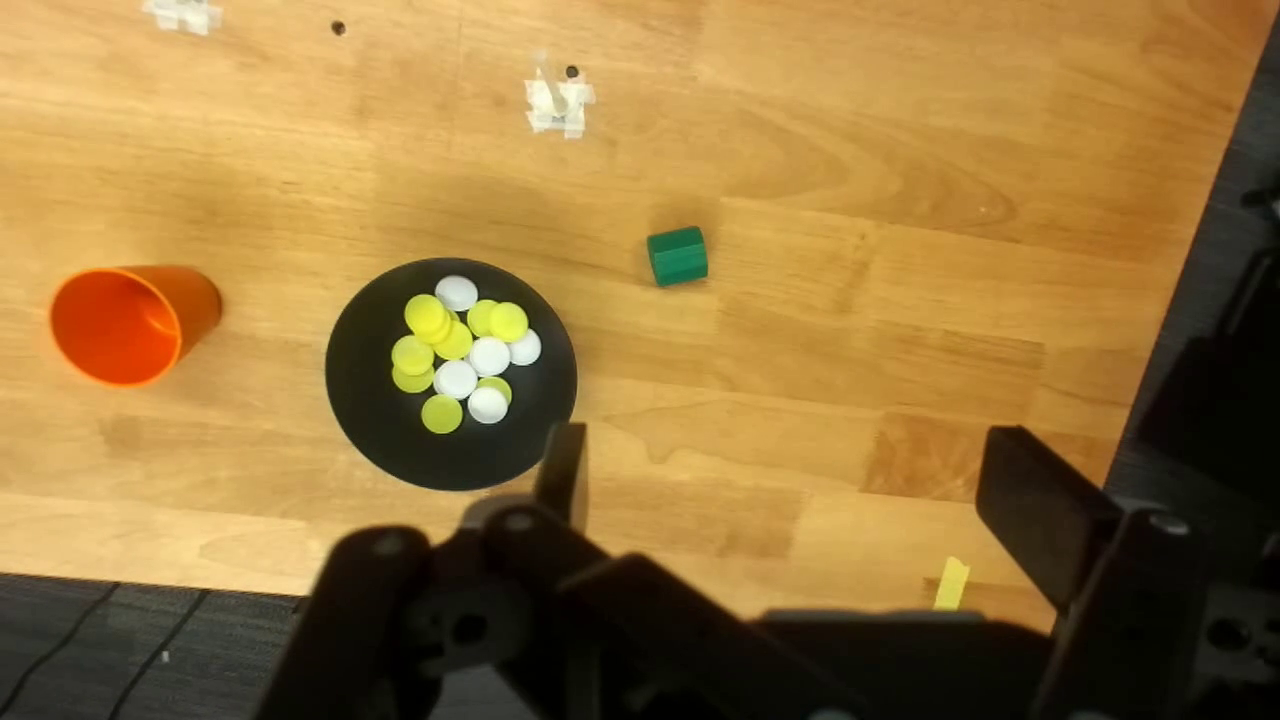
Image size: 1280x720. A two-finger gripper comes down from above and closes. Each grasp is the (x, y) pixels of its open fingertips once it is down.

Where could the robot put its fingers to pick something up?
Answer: [[635, 263], [713, 244]]

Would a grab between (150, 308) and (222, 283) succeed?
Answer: Yes

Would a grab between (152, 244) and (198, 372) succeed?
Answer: No

